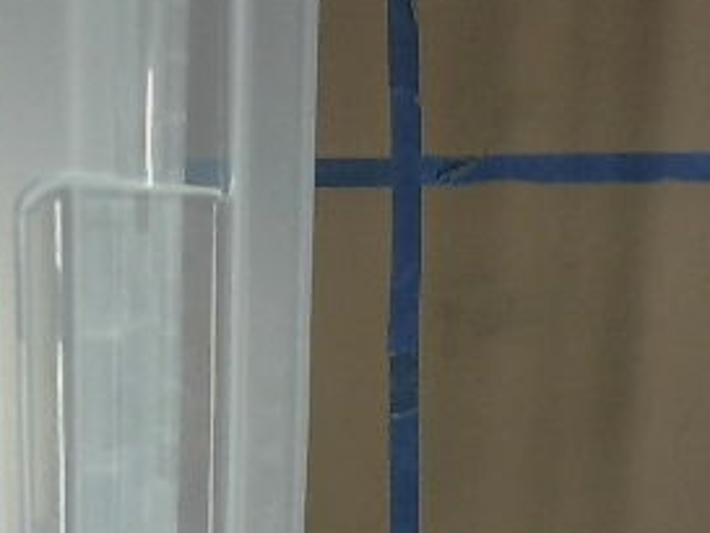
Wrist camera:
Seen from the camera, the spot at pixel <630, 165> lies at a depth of 401 millimetres.
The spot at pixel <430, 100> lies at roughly 396 millimetres from the camera.
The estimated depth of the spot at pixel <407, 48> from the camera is 393 millimetres.
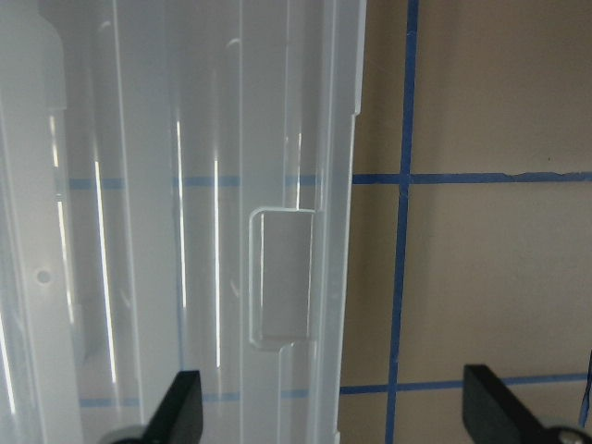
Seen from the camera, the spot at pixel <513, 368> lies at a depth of 511 millimetres.
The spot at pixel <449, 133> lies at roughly 436 millimetres from the camera.
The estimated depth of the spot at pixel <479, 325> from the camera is 493 millimetres.
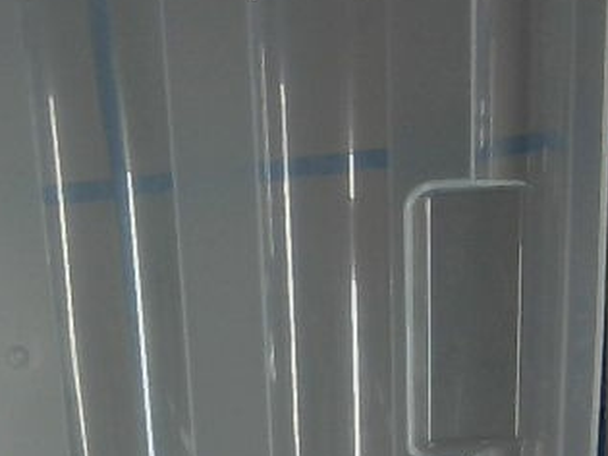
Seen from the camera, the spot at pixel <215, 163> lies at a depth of 435 millimetres.
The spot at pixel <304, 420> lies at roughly 464 millimetres from the camera.
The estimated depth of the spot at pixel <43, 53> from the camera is 414 millimetres.
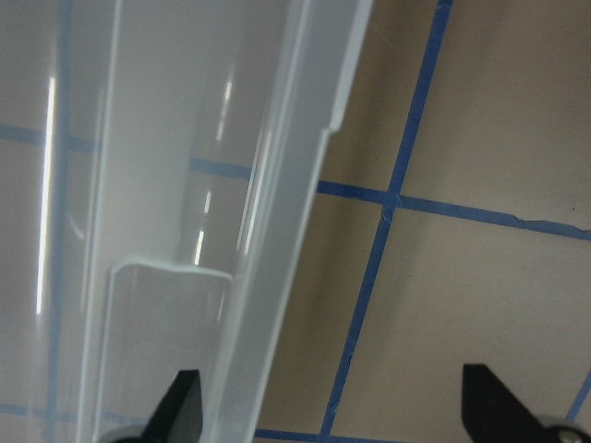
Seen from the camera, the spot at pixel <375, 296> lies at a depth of 357 millimetres.
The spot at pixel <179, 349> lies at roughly 359 millimetres from the camera.
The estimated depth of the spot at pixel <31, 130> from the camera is 292 millimetres.
